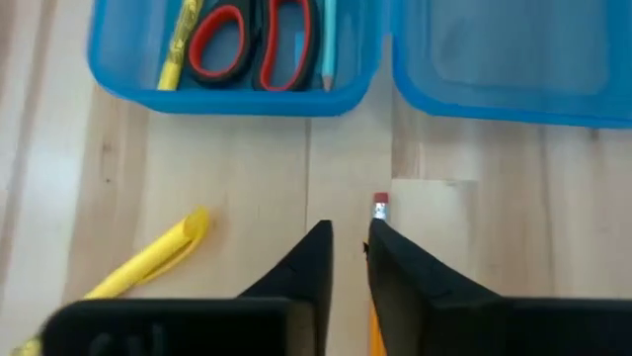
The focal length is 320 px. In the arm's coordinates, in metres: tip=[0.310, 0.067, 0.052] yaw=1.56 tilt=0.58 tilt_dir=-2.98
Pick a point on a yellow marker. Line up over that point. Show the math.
Yellow marker: at (183, 33)
Where the gripper would land: (352, 239)
Error right in the image ≈ -0.092 m
Error up in the image ≈ 0.113 m
Image right, in the arm's axes = (cos(yaw), sin(yaw)) = (cos(1.56), sin(1.56)) = (0.011, 1.000)
Image up, in the arm's axes = (-sin(yaw), cos(yaw)) = (-1.000, 0.011)
Move = error right · image right + error up · image up = -0.092 · (0.011, 1.000) + 0.113 · (-1.000, 0.011) = (-0.114, -0.091) m
Target = tip + move = (0.310, 0.067) + (-0.114, -0.091) = (0.196, -0.024) m
Distance to move = √((-0.114)² + (-0.091)²) = 0.146 m
Lined up before moving (within 0.02 m)? 0.146 ≥ 0.02, so no
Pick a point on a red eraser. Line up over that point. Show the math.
Red eraser: at (380, 197)
Where the gripper would land: (352, 239)
Error right in the image ≈ 0.015 m
Error up in the image ≈ 0.021 m
Image right, in the arm's axes = (cos(yaw), sin(yaw)) = (cos(1.56), sin(1.56)) = (0.011, 1.000)
Image up, in the arm's axes = (-sin(yaw), cos(yaw)) = (-1.000, 0.011)
Move = error right · image right + error up · image up = 0.015 · (0.011, 1.000) + 0.021 · (-1.000, 0.011) = (-0.021, 0.015) m
Target = tip + move = (0.310, 0.067) + (-0.021, 0.015) = (0.289, 0.082) m
Distance to move = √((-0.021)² + 0.015²) = 0.026 m
Lined up before moving (within 0.02 m)? 0.026 ≥ 0.02, so no
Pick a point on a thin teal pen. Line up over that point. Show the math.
Thin teal pen: at (332, 41)
Where the gripper would land: (352, 239)
Error right in the image ≈ -0.009 m
Error up in the image ≈ 0.106 m
Image right, in the arm's axes = (cos(yaw), sin(yaw)) = (cos(1.56), sin(1.56)) = (0.011, 1.000)
Image up, in the arm's axes = (-sin(yaw), cos(yaw)) = (-1.000, 0.011)
Move = error right · image right + error up · image up = -0.009 · (0.011, 1.000) + 0.106 · (-1.000, 0.011) = (-0.106, -0.008) m
Target = tip + move = (0.310, 0.067) + (-0.106, -0.008) = (0.204, 0.059) m
Distance to move = √((-0.106)² + (-0.008)²) = 0.106 m
Lined up before moving (within 0.02 m)? 0.106 ≥ 0.02, so no
